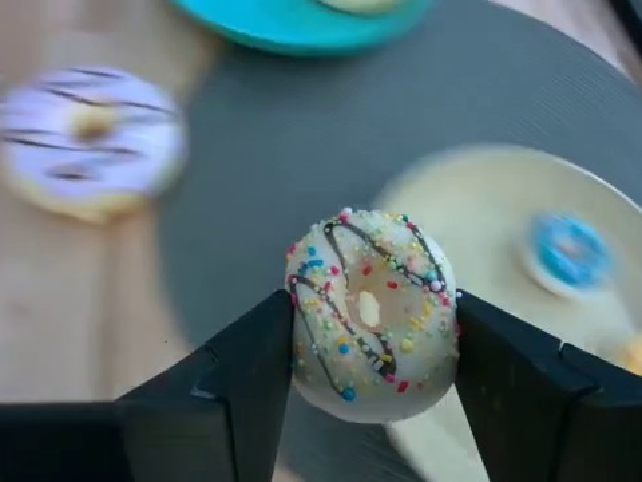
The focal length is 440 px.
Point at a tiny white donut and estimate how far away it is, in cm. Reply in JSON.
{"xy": [375, 370], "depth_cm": 9.1}
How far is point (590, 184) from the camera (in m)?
0.259
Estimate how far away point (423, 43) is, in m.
0.321
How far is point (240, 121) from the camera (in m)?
0.260
